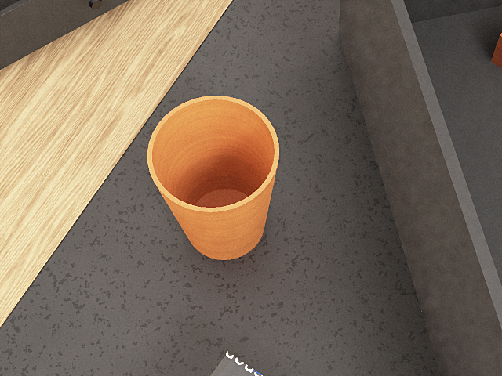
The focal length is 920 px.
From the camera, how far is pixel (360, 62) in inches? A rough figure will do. 27 inches
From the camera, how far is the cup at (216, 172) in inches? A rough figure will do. 26 inches
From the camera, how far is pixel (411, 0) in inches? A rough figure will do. 28 inches
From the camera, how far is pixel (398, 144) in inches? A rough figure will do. 24 inches
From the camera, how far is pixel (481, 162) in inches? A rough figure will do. 27 inches
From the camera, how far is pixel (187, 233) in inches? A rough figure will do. 25 inches
